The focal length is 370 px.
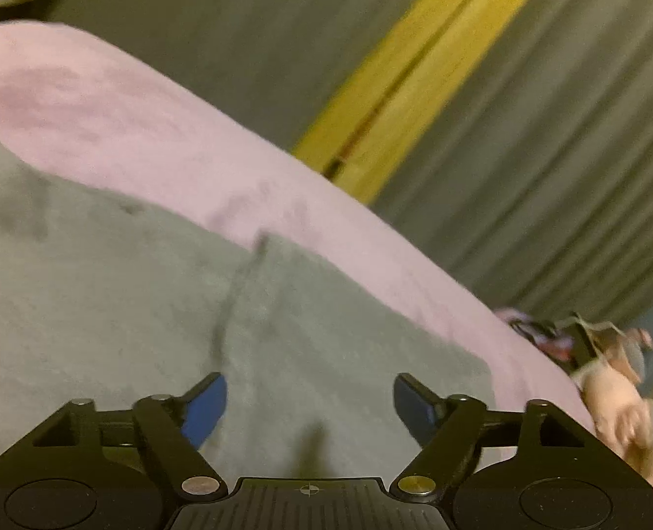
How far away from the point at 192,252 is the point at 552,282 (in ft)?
5.180

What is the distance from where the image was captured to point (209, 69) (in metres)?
1.043

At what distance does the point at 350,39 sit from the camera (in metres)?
0.955

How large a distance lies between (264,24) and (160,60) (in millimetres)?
388

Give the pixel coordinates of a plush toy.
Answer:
(626, 408)

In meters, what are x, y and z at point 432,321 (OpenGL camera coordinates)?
(0.124, -0.064, -0.419)

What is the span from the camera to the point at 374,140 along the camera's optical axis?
1100mm

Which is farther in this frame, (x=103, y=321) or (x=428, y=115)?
(x=428, y=115)

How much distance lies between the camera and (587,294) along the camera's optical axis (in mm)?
1405

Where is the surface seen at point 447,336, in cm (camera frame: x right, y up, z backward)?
(14.4, -8.3, -41.8)

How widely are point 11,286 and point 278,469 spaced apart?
18.1 centimetres

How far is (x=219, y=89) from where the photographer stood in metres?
1.079

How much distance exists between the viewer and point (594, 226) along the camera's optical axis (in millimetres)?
1236

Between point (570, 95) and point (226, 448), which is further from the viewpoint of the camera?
point (570, 95)

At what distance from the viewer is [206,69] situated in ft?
3.425

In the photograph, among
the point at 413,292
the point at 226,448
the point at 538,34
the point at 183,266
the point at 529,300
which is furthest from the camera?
the point at 529,300

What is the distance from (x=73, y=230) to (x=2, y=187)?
6.0cm

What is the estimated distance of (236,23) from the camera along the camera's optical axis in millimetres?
953
